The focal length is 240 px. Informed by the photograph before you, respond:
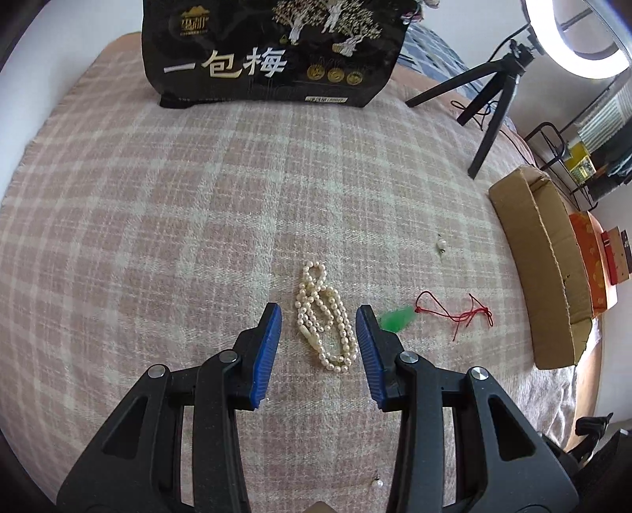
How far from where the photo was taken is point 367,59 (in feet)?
0.58

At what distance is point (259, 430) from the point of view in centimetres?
11.5

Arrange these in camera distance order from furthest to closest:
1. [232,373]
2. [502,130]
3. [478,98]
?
[502,130]
[478,98]
[232,373]

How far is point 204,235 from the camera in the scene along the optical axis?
148 millimetres

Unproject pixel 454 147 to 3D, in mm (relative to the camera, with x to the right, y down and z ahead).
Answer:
(185, -137, 271)

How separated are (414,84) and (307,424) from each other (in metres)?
0.46

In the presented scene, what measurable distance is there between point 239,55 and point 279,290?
0.20 m

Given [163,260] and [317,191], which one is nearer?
[163,260]

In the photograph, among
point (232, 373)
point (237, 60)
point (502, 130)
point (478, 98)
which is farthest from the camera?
point (502, 130)

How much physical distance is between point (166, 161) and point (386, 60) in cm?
22.1

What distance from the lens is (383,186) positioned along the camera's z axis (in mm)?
202

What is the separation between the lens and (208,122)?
18.1 centimetres

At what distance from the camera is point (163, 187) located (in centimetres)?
15.0

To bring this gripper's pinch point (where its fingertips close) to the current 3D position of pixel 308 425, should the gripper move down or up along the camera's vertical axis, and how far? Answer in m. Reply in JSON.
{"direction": "down", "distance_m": 0.075}

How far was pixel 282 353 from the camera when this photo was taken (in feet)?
0.45

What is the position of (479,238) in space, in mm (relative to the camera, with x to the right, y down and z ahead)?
(173, -11, 218)

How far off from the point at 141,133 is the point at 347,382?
261 mm

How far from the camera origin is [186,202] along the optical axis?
15.1cm

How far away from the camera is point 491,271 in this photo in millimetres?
207

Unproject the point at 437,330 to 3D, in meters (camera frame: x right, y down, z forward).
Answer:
(0.095, 0.064, 0.167)

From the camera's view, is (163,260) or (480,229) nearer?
(163,260)

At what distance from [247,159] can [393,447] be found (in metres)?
0.25

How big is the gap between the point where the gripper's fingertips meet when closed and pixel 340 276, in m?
0.04

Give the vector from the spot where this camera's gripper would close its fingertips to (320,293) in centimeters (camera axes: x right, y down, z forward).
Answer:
(0.2, -0.6, 2.4)

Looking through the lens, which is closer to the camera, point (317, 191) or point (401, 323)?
point (401, 323)

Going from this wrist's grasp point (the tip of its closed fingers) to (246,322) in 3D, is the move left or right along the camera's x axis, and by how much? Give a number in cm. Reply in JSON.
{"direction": "left", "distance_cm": 4.2}

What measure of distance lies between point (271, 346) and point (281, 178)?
0.414 feet
